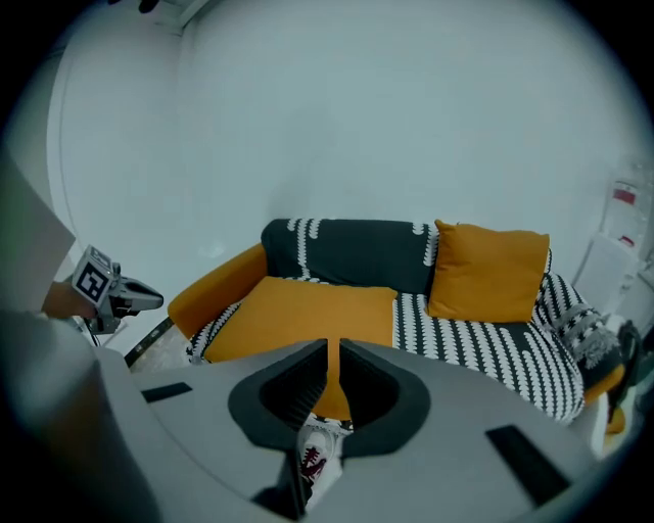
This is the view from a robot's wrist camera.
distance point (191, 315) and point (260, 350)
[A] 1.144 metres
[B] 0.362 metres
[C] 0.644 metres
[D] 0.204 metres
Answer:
B
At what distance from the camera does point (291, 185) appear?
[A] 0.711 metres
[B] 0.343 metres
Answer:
A
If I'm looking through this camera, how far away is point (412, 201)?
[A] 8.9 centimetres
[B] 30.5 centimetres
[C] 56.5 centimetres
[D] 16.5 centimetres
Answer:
C
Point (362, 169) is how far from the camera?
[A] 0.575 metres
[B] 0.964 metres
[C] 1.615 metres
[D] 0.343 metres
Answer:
A
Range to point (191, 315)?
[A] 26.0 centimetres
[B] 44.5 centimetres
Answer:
B
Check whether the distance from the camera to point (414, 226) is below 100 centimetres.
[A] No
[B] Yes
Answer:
B
